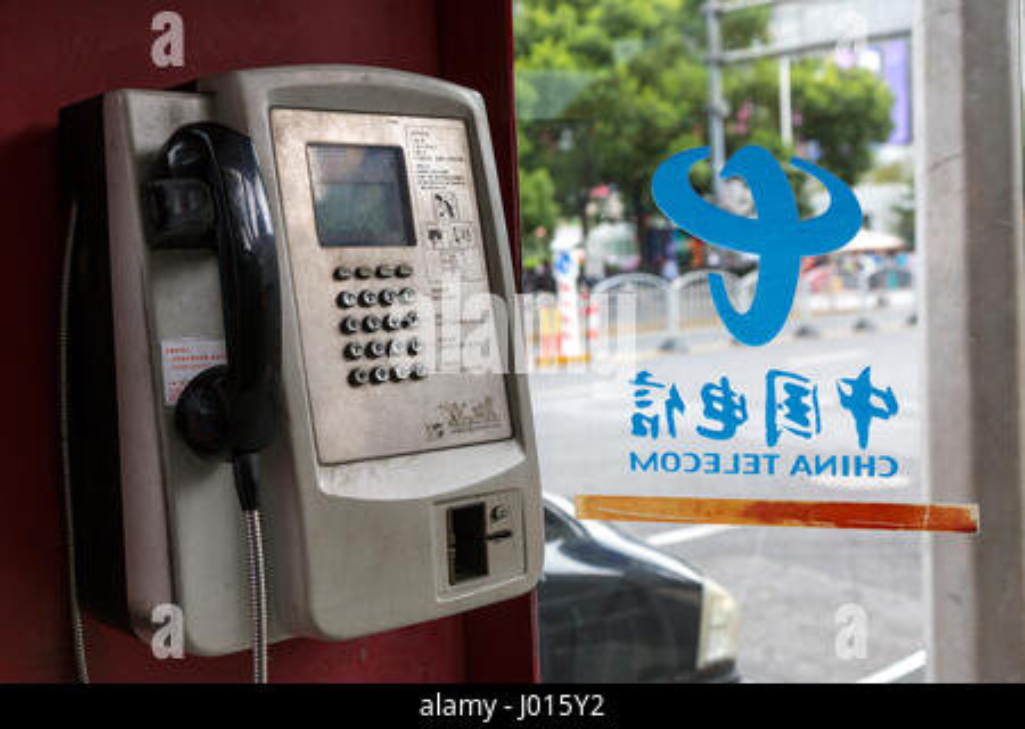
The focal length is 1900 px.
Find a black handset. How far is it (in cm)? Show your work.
Pixel: (249, 283)
Edges: (208, 124), (240, 474)
Span in pixels = sqrt((240 - 208)^2 + (474 - 124)^2) = 351 px
Actual span: about 23.0 cm
Depth = focal length * actual span / span in pixels = 1900 * 23.0 / 351 = 124.5 cm
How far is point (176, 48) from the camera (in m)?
1.373
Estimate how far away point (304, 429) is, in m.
1.270
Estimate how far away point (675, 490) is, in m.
1.533
